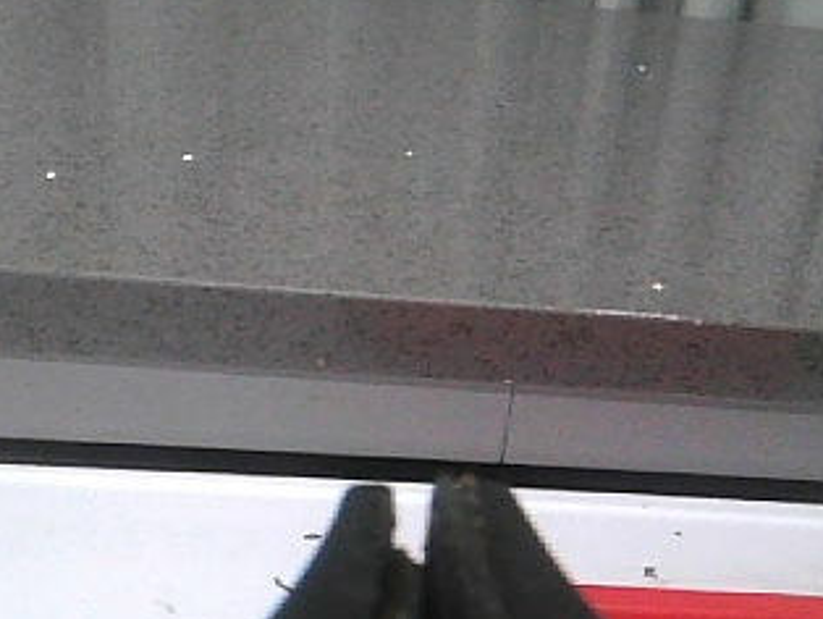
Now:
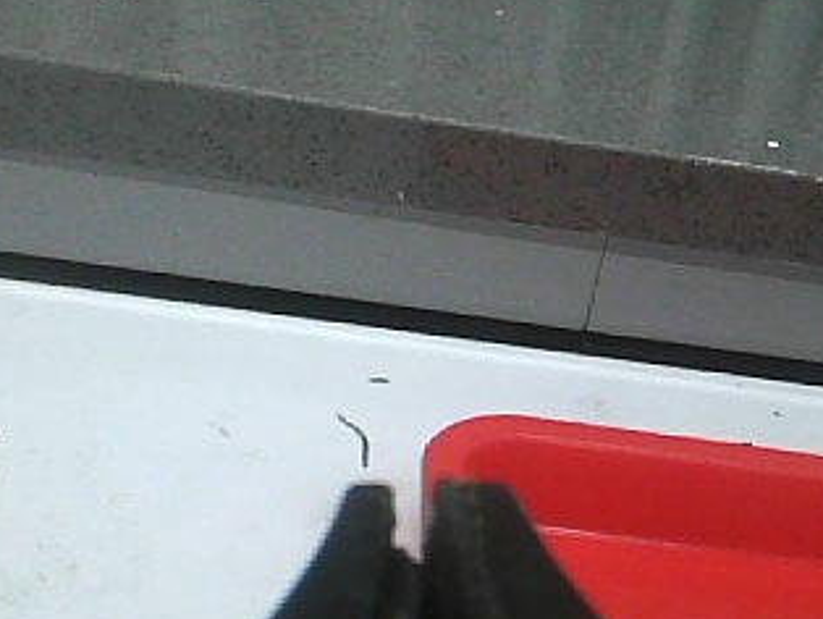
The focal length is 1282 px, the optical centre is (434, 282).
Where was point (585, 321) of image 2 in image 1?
[501, 454]
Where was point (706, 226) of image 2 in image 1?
[602, 368]
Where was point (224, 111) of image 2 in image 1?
[153, 300]
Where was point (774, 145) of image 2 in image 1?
[659, 288]
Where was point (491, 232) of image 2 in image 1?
[407, 386]
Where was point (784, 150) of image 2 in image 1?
[669, 293]
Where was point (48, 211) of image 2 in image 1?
out of view
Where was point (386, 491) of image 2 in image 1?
on the gripper
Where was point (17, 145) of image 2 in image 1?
out of view
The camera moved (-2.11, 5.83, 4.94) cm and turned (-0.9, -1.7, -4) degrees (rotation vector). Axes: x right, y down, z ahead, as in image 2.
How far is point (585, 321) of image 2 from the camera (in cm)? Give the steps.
Same point in image 1: (501, 454)
Lens distortion: small
Corrected for the turn = (501, 454) rotated by (0.9, 1.7, 4) degrees = (528, 439)
Shift in y = 439 - 321 = 118 px
Pixels from centre = 439 - 282 = 157 px
Depth = (focal length * move down - pixels from centre * move ahead) / shift = (1282 * 5.83 - 157 * 4.94) / 118 = (7474.06 - 775.58) / 118 = 6698.48 / 118 = 56.8 cm
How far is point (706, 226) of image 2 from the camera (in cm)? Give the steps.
Same point in image 1: (602, 368)
Lens distortion: small
Corrected for the turn = (602, 368) rotated by (0.9, 1.7, 4) degrees = (635, 361)
Shift in y = 361 - 226 = 135 px
Pixels from centre = 361 - 282 = 79 px
Depth = (focal length * move down - pixels from centre * move ahead) / shift = (1282 * 5.83 - 79 * 4.94) / 135 = (7474.06 - 390.26) / 135 = 7083.8 / 135 = 52.5 cm
